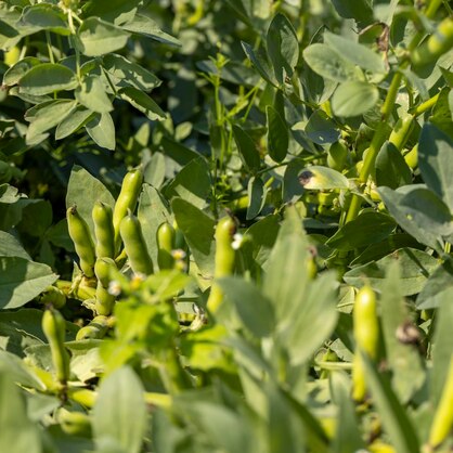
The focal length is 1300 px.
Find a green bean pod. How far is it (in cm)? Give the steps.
Pixel: (364, 337)
Opposite edges: (359, 400), (367, 285)
Apparent size = √((367 - 359)² + (400 - 285)²) = 115 px
True size ≈ 8.1 cm
Depth = focal length × true size / apparent size = 1300 × 8.1 / 115 = 91.6 cm
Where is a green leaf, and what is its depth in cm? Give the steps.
Pixel: (393, 343)
Opposite edges: (388, 268), (409, 400)
Apparent size = √((409 - 388)² + (400 - 268)²) = 134 px
True size ≈ 9.3 cm
Depth = focal length × true size / apparent size = 1300 × 9.3 / 134 = 90.2 cm
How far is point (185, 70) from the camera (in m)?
1.777
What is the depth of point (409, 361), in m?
0.901
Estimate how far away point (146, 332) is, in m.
0.885
